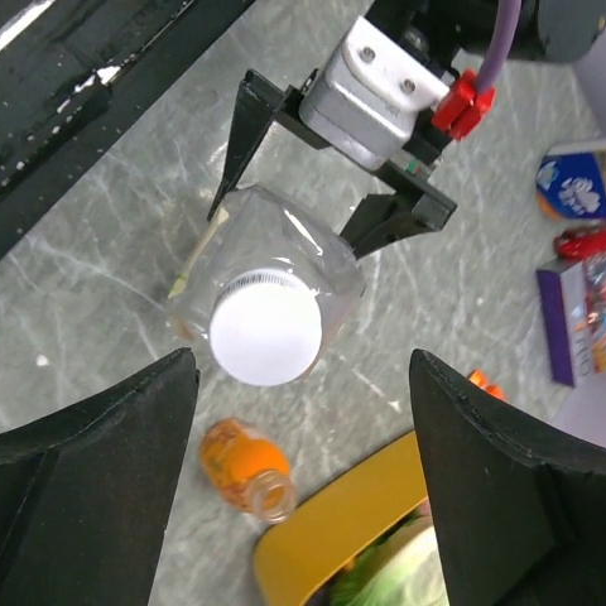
depth relative to the camera, the white cap at (265,328) vs the yellow basket at (302,552): farther or closer?
(a) closer
(b) farther
Answer: a
Sideways direction to move the gripper away from the white cap at (265,328)?
(a) right
(b) left
Answer: a
On the screen, which way vertically is the yellow basket at (302,552) from the white cap at (265,328)? Up or down?
(a) up
(b) down
Answer: b
